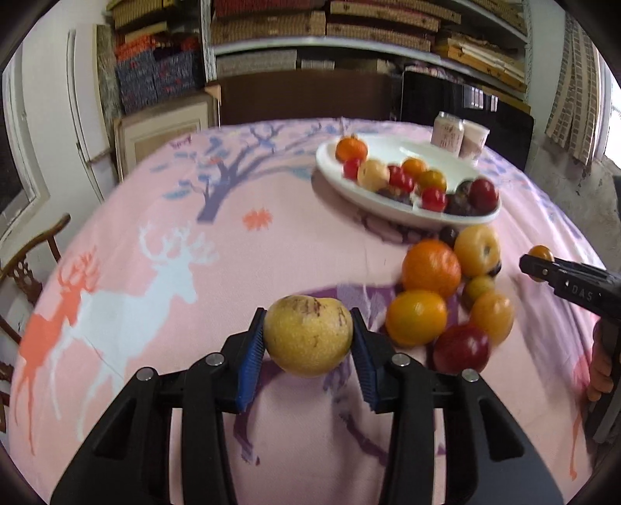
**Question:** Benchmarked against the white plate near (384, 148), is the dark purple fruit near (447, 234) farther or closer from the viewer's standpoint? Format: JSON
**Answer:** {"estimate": "closer"}

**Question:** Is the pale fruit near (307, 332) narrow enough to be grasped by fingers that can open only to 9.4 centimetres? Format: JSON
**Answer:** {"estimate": true}

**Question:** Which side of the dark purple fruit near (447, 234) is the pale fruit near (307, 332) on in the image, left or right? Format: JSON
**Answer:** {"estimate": "left"}

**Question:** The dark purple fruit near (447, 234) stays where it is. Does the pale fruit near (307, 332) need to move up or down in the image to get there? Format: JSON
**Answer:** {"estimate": "up"}

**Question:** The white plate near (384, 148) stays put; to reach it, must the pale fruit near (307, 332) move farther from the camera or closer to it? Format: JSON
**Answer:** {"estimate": "farther"}

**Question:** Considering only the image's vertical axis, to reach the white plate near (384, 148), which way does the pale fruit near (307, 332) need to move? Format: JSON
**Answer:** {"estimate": "up"}

